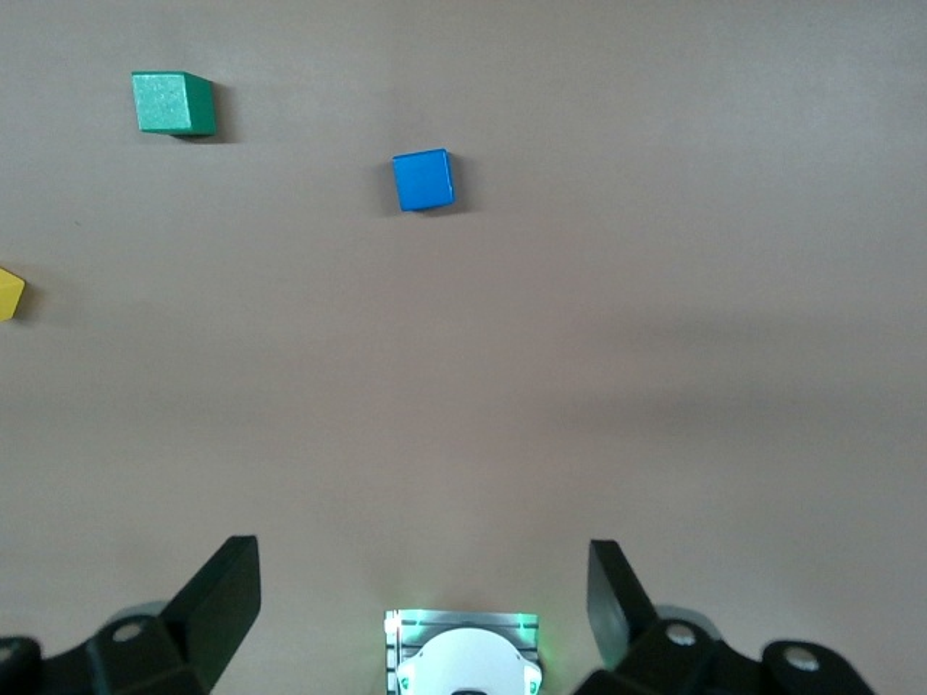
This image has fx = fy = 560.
Would pushing the green cube at (171,100) to the right, as seen from the camera, move it toward the blue block at (423,173)?
yes

If the image is given a quarter turn counterclockwise, would the green cube at (171,100) end up above or below the blue block at (423,173)?
below

